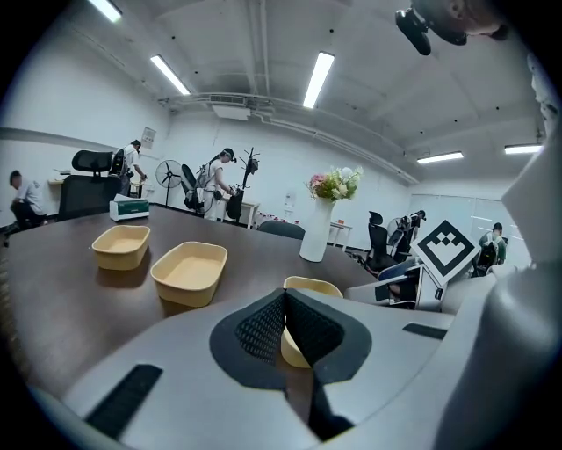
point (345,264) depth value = 0.52 m
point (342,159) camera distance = 3.30 m
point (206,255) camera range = 0.31 m
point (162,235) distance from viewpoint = 0.36 m
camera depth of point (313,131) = 2.68 m
